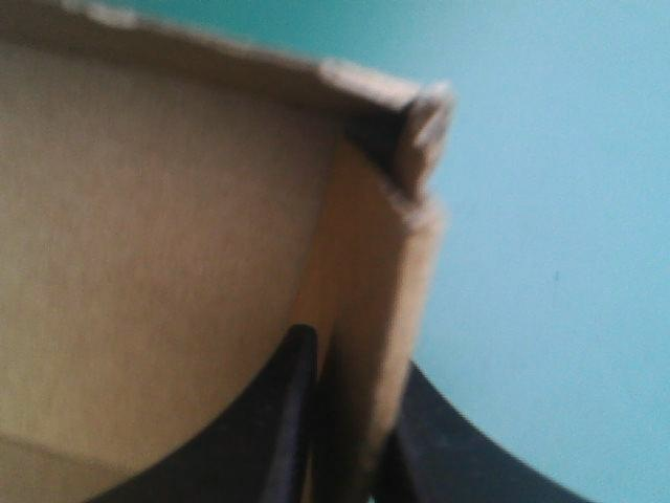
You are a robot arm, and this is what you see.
In this image, the depth of the spot at pixel <103, 304> is roughly 20.3 cm.
From the viewpoint of this photo, the spot at pixel <351, 50> is 25.4 cm away.
Of the spot at pixel <59, 300> and the spot at pixel <563, 72>, the one with the larger depth is the spot at pixel <563, 72>.
Depth comparison of the spot at pixel <249, 464> and the spot at pixel <474, 335>: the farther is the spot at pixel <474, 335>.
Measured from the camera, the spot at pixel <626, 335> is 23.3 cm away.
